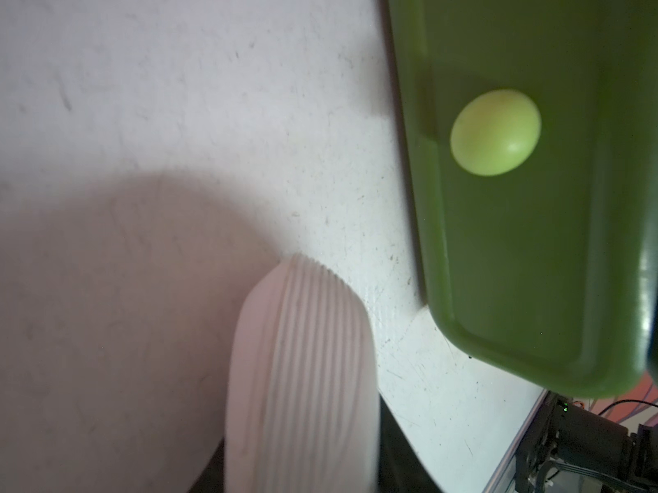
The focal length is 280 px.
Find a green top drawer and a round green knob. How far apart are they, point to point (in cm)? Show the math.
Green top drawer: at (543, 240), depth ≈ 9.4 cm
Round green knob: at (496, 127), depth ≈ 8.1 cm
Difference across the image ≈ 4.0 cm
Depth difference = 9.4 - 8.1 = 1.3 cm
Total distance = √(difference across the image² + depth difference²) = √(4.0² + 1.3²) = 4.2 cm
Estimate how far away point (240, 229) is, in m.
0.083
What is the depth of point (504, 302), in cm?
11.2
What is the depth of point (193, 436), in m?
0.084
